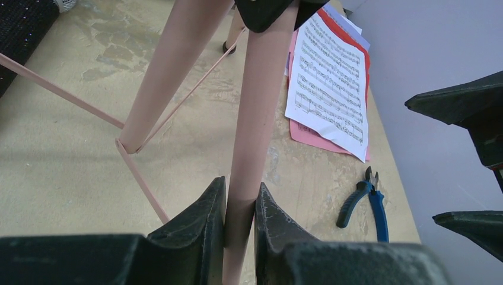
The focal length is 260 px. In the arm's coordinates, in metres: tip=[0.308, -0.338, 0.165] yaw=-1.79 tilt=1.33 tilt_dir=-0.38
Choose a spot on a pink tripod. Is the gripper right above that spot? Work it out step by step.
Pink tripod: at (196, 16)
Going straight down, the gripper lands at: (163, 220)
Offset right in the image: about -0.057 m, after correcting for the viewing angle (in raw pixels, the point is right of the landing spot)
Offset up in the image: about 0.043 m
Image right, in the arm's axes = (cos(yaw), sin(yaw)) = (cos(-1.79), sin(-1.79)) = (-0.217, -0.976)
Image up, in the arm's axes = (-sin(yaw), cos(yaw)) = (0.976, -0.217)
Move = offset right * image right + offset up * image up = -0.057 * (-0.217, -0.976) + 0.043 * (0.976, -0.217) = (0.054, 0.046) m
Goal = tip + move = (0.308, -0.338) + (0.054, 0.046) = (0.362, -0.292) m
Length of the move = sqrt(0.054^2 + 0.046^2) = 0.071 m
Lined up (within 0.02 m)? 0.071 >= 0.02, so no
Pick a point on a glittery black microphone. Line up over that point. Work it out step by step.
Glittery black microphone: at (28, 16)
Going straight down, the gripper lands at: (163, 220)
Offset right in the image: about -0.154 m
Offset up in the image: about 0.152 m
Image right, in the arm's axes = (cos(yaw), sin(yaw)) = (cos(-1.79), sin(-1.79)) = (-0.217, -0.976)
Image up, in the arm's axes = (-sin(yaw), cos(yaw)) = (0.976, -0.217)
Move = offset right * image right + offset up * image up = -0.154 * (-0.217, -0.976) + 0.152 * (0.976, -0.217) = (0.182, 0.117) m
Goal = tip + move = (0.308, -0.338) + (0.182, 0.117) = (0.490, -0.221) m
Length of the move = sqrt(0.182^2 + 0.117^2) = 0.216 m
Lined up before moving (within 0.02 m)? 0.216 >= 0.02, so no
